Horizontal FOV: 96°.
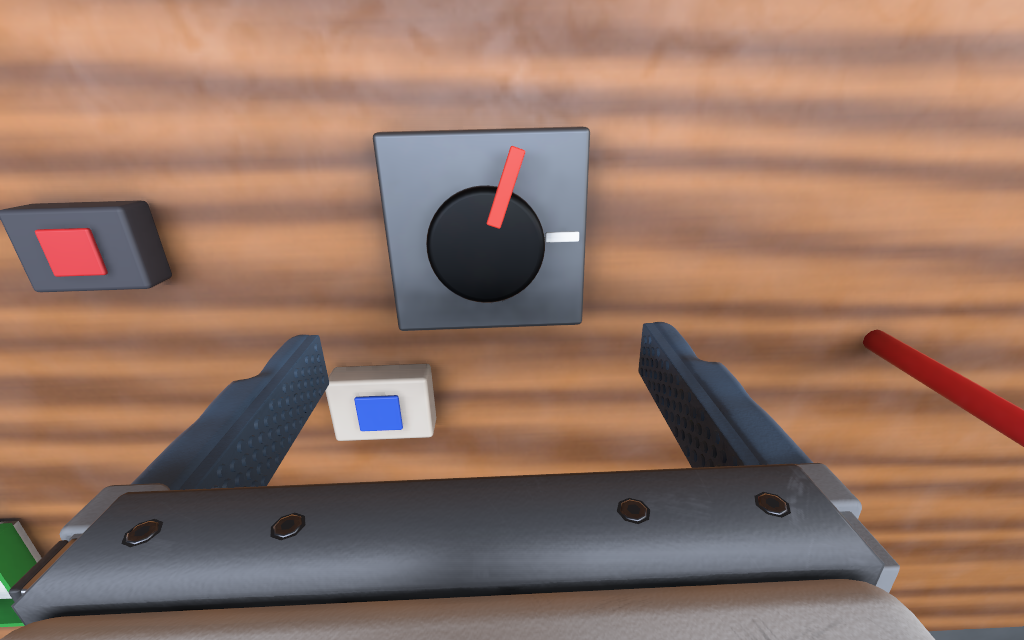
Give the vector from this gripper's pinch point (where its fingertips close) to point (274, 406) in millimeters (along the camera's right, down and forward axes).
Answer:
(-54, 11, -39)

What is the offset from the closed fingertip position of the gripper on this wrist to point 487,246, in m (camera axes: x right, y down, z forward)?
(-0.003, -0.052, 0.089)

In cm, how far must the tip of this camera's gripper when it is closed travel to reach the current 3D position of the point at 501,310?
13.2

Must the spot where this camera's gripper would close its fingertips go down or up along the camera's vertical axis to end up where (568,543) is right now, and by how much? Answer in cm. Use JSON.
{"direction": "down", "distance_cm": 1.9}

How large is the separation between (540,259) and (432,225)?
6.2 centimetres

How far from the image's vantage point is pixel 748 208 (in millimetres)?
296

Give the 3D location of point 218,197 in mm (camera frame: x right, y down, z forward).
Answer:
(-180, -75, 282)

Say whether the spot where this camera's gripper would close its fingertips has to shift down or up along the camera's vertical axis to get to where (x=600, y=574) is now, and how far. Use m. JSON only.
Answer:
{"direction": "down", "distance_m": 0.021}

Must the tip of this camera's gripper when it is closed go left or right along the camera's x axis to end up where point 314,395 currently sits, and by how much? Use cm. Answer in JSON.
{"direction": "left", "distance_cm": 5.5}

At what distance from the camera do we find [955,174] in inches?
11.50

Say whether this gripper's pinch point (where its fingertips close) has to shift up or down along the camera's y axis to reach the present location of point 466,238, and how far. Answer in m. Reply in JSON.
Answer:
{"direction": "up", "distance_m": 0.056}

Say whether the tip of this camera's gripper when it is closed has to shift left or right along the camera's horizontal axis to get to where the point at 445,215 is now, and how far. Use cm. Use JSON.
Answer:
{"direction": "left", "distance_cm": 2.5}

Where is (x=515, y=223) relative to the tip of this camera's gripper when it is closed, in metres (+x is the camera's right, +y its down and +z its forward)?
(0.012, -0.064, 0.085)

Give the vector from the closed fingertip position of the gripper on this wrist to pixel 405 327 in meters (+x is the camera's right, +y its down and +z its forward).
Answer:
(-0.059, -0.007, 0.134)

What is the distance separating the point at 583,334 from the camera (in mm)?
329

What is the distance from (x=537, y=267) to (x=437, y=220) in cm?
6.0

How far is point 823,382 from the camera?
1.158 ft

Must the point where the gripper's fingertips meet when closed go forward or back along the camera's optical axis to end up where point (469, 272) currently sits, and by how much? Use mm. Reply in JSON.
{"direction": "forward", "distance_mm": 95}

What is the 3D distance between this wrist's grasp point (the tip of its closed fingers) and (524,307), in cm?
13.4

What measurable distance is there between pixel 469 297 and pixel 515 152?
0.083 m
